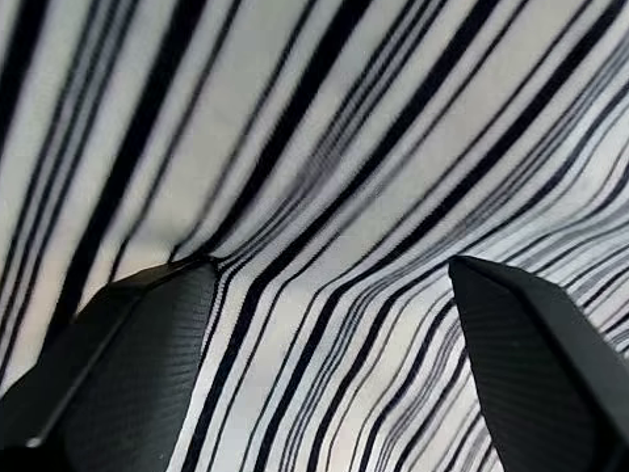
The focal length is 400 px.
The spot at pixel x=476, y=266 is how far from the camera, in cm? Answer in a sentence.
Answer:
The distance between the camera and the spot at pixel x=476, y=266 comes out to 8.7cm.
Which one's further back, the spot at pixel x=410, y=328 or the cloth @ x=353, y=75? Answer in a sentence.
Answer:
Seen from the camera, of the spot at pixel x=410, y=328 and the cloth @ x=353, y=75 the further one is the spot at pixel x=410, y=328.
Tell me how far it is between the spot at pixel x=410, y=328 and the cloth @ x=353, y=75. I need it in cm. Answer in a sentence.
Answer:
The cloth @ x=353, y=75 lies at a distance from the spot at pixel x=410, y=328 of about 7.8cm.
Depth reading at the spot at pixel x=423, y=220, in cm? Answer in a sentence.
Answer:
The spot at pixel x=423, y=220 has a depth from the camera of 10.6cm.
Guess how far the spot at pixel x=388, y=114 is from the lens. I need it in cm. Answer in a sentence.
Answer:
The spot at pixel x=388, y=114 appears at a camera distance of 8.8cm.
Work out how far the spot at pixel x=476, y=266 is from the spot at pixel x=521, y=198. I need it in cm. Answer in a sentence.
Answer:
The 3D distance between the spot at pixel x=476, y=266 and the spot at pixel x=521, y=198 comes to 3.5cm.
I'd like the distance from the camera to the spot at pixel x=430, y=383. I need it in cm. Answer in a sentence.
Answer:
The depth of the spot at pixel x=430, y=383 is 13.5cm.
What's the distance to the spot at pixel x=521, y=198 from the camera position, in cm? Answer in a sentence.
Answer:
The spot at pixel x=521, y=198 lies at roughly 10.8cm from the camera.
